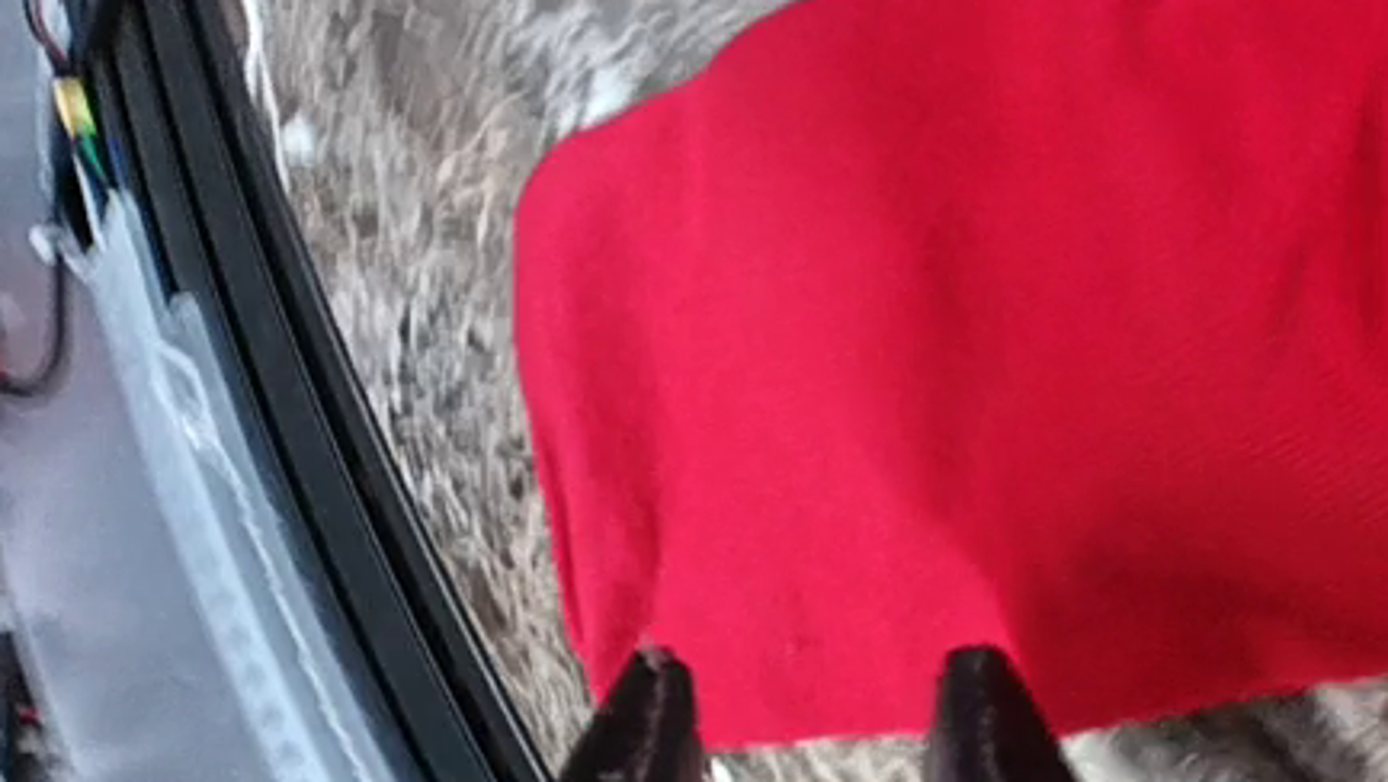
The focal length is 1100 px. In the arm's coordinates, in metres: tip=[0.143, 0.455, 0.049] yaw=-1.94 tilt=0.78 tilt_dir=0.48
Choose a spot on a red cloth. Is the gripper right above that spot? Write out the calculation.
Red cloth: pixel (1293, 261)
Going straight down, the gripper lands at: (1012, 595)
Offset right in the picture ~ 0.028 m
Offset up in the picture ~ 0.034 m
Picture right, in the arm's axes = (cos(yaw), sin(yaw)) = (cos(-1.94), sin(-1.94)) = (-0.361, -0.933)
Picture up, in the arm's axes = (-sin(yaw), cos(yaw)) = (0.933, -0.361)
Move = offset right * picture right + offset up * picture up = 0.028 * (-0.361, -0.933) + 0.034 * (0.933, -0.361) = (0.022, -0.038) m
Target = tip + move = (0.143, 0.455) + (0.022, -0.038) = (0.165, 0.417) m
Length of the move = sqrt(0.022**2 + (-0.038)**2) = 0.044 m
Lined up (within 0.02 m)? 0.044 >= 0.02, so no
